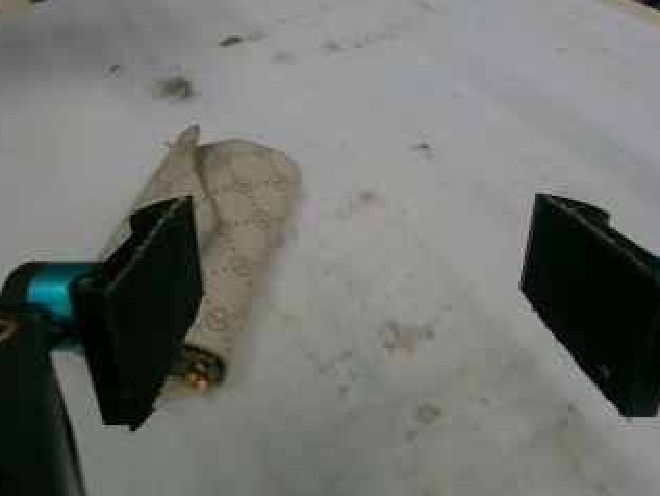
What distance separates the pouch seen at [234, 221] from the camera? 0.182 meters
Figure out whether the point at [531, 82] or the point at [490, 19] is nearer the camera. the point at [531, 82]
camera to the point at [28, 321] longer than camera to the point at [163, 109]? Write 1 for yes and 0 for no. 0
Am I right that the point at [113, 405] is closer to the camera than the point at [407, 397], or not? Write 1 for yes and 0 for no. 1
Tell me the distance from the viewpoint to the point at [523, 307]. 0.186 meters
